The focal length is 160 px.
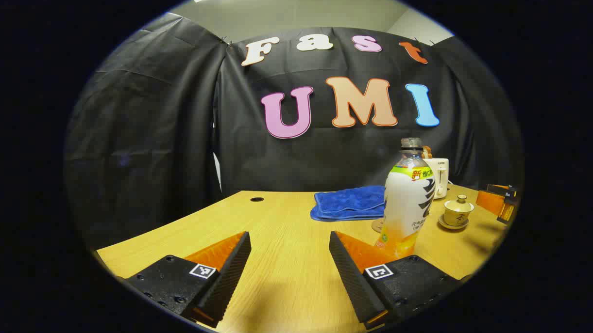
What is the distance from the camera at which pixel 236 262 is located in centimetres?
9.0

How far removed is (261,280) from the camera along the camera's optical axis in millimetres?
156

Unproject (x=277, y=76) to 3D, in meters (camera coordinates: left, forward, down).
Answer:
(0.106, 0.771, -0.606)

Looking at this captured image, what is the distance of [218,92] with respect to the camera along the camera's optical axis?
74.5 cm

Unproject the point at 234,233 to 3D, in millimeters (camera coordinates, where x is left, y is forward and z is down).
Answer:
(140, 302, 174)

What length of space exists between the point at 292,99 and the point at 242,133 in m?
0.337

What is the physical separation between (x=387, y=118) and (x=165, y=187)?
115.4 cm

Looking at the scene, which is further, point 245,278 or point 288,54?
point 288,54

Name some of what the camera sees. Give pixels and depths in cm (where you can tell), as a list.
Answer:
- wooden table [282,280]: 15.9 cm
- teacup [458,212]
- water bottle [408,203]

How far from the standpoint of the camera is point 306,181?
2.566ft

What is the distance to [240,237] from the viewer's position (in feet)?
0.411

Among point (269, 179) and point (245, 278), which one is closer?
point (245, 278)

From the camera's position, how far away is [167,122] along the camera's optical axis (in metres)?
0.531

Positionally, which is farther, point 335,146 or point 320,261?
point 335,146

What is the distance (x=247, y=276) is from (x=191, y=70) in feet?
3.557

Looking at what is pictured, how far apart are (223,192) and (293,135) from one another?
0.505 metres

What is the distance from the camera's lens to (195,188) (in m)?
0.651

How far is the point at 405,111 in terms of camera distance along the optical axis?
0.658 metres
